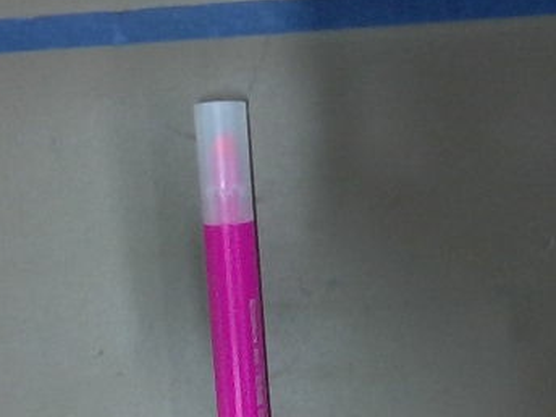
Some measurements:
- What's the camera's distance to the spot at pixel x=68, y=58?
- Around 22.7 cm
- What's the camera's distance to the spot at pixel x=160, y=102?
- Around 22.7 cm
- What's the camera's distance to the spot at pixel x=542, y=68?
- Around 22.1 cm
